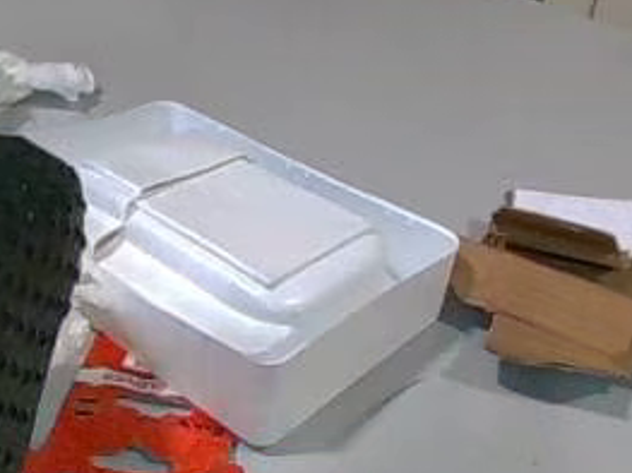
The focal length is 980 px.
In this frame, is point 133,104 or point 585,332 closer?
point 585,332

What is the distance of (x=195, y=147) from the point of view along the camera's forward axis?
368 millimetres

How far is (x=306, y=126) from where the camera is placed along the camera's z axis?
464 millimetres

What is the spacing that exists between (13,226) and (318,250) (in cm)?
23.5

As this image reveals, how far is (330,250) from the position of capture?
0.318 m

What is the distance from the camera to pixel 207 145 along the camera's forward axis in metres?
0.373

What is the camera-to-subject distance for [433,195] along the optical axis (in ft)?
1.381

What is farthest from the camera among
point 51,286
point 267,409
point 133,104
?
point 133,104

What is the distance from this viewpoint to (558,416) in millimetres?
312

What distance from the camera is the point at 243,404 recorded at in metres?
0.282

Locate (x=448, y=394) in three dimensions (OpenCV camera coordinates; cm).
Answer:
(4.2, 5.0, 31.5)

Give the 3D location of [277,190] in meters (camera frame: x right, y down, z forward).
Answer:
(-0.014, -0.017, 0.345)

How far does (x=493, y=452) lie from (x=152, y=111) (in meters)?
0.192

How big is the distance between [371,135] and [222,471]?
0.229 m

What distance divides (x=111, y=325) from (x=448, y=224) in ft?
0.506

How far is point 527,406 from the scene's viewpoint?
31.5cm

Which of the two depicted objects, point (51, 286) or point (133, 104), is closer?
point (51, 286)

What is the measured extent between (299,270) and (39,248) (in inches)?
8.64

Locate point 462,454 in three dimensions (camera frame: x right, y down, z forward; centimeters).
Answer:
(4.3, 6.4, 29.3)

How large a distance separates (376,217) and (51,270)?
260mm

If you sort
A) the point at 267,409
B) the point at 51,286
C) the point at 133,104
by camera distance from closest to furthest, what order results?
the point at 51,286, the point at 267,409, the point at 133,104

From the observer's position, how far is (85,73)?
0.462 m
